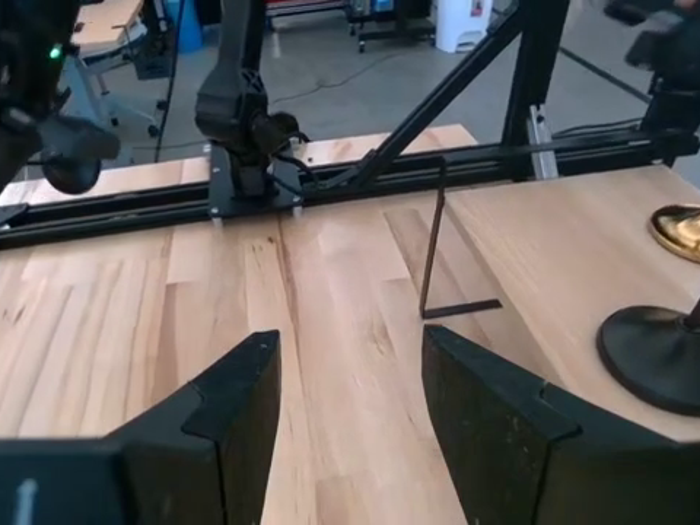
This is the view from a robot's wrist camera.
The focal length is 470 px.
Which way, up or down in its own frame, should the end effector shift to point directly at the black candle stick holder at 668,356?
down
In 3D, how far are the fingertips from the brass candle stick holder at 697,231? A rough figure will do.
33 centimetres
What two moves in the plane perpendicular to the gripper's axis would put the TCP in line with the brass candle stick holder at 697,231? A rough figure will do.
25 centimetres to the right, 3 centimetres down
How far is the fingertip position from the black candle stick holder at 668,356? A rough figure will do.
22 centimetres
